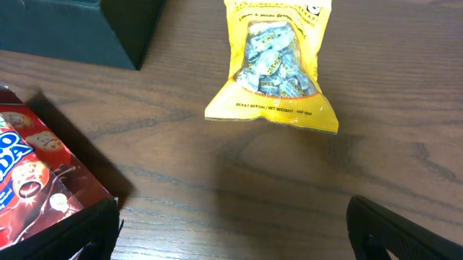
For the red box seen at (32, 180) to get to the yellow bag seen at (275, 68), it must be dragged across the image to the right.
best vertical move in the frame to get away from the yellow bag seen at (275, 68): down
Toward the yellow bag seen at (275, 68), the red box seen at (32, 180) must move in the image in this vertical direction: up.
